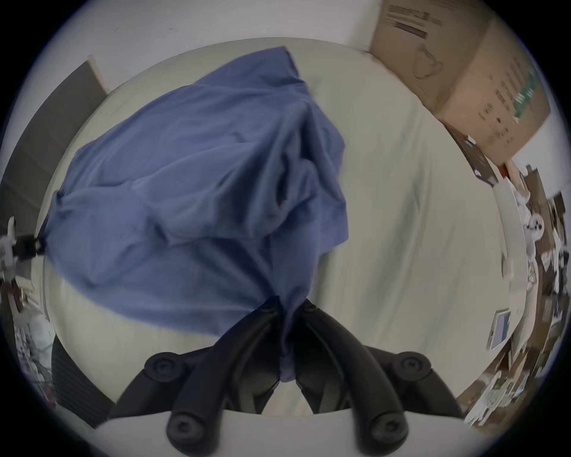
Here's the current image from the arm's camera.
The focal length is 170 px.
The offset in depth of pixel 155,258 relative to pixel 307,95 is -6.3 cm.
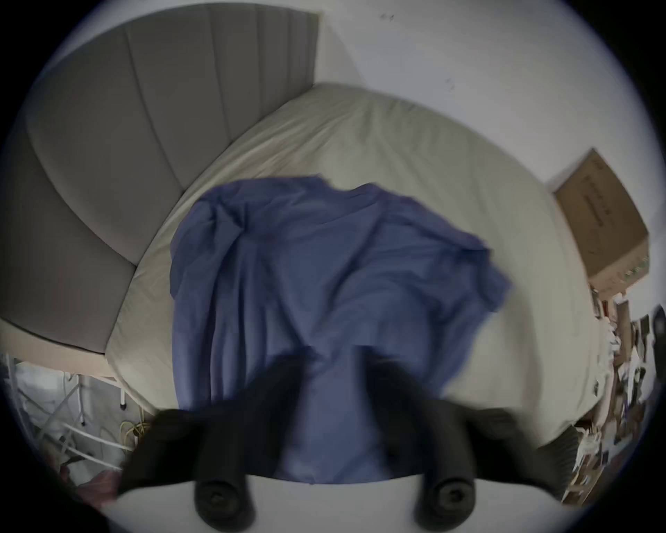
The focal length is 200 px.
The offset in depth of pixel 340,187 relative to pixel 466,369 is 9.7 cm.
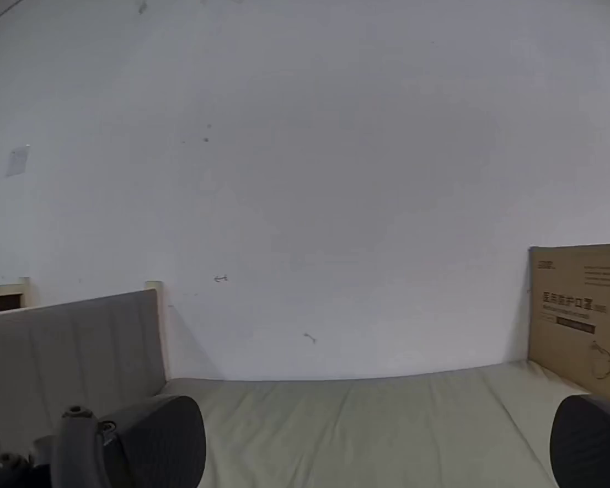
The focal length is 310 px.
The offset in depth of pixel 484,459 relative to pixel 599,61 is -57.0 cm.
